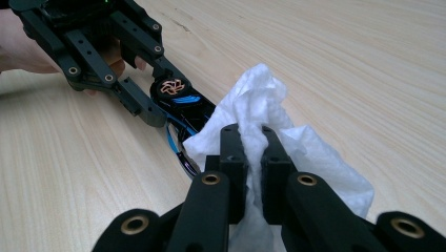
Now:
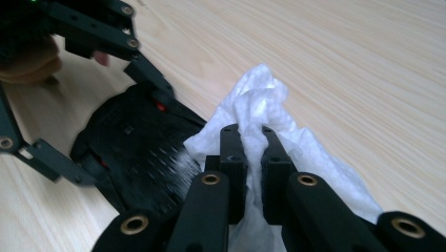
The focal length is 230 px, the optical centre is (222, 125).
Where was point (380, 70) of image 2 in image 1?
[408, 76]
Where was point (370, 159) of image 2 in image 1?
[392, 157]
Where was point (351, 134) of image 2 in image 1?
[373, 136]
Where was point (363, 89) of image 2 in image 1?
[388, 94]
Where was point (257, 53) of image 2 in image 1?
[285, 65]
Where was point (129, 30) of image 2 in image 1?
moved
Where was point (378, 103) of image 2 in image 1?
[403, 107]
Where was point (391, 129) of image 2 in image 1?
[416, 131]
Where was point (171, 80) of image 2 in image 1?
[211, 91]
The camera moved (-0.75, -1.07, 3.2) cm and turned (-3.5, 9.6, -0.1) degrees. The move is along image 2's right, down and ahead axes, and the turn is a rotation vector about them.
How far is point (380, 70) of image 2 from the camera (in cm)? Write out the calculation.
In image 1: (408, 76)
Lens distortion: small
Corrected for the turn = (408, 76) rotated by (3.5, -9.6, 0.1) degrees = (353, 68)
Shift in x = 353 − 380 = -27 px
Pixels from centre = 353 − 222 = 131 px
Depth = (focal length × move right − pixels from centre × move ahead) / shift = (230 × (-0.75) − 131 × 3.2) / (-27) = (-172.5 − 419.2) / (-27) = -591.7 / (-27) = 21.9 cm
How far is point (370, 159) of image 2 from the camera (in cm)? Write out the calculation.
In image 1: (392, 157)
Lens distortion: small
Corrected for the turn = (392, 157) rotated by (3.5, -9.6, 0.1) degrees = (338, 141)
Shift in x = 338 − 370 = -32 px
Pixels from centre = 338 − 222 = 116 px
Depth = (focal length × move right − pixels from centre × move ahead) / shift = (230 × (-0.75) − 116 × 3.2) / (-32) = (-172.5 − 371.2) / (-32) = -543.7 / (-32) = 17.0 cm
